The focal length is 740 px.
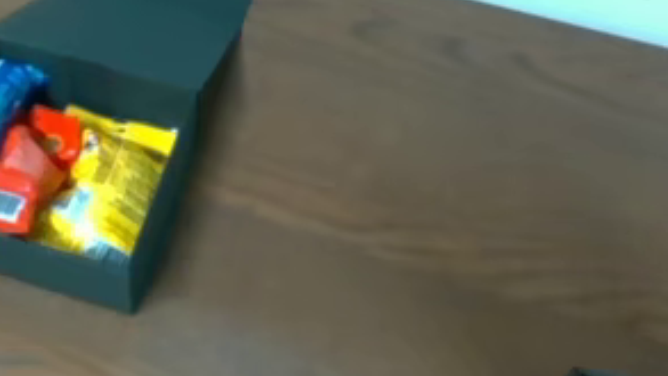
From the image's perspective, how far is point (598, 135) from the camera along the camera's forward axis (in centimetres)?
77.8

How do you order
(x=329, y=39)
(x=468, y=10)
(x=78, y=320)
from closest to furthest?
(x=78, y=320)
(x=329, y=39)
(x=468, y=10)

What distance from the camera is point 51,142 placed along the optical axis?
0.586m

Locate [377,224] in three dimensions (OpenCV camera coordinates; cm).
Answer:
(3.4, 3.1, 66.9)

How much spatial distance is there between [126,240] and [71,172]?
0.077m

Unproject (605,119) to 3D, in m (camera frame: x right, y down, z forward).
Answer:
(0.259, -0.069, 0.791)

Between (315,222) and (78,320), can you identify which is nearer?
(78,320)

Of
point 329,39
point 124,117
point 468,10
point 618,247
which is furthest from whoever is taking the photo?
point 468,10

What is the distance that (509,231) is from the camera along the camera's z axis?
2.276 feet

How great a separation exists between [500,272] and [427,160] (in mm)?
122

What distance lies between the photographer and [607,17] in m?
0.863

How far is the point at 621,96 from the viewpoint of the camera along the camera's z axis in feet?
2.671

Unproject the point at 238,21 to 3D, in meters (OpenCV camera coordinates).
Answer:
(-0.096, -0.165, 0.726)

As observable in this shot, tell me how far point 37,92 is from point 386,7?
0.393 meters

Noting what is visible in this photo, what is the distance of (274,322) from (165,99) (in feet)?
0.676

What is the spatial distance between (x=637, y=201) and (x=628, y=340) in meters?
0.144

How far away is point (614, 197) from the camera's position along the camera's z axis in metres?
0.739

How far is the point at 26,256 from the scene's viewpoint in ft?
1.711

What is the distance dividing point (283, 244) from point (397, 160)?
0.146 metres

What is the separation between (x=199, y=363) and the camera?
564 millimetres

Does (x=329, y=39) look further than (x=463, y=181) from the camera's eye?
Yes

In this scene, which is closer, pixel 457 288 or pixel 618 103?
pixel 457 288

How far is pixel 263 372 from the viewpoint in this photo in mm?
572
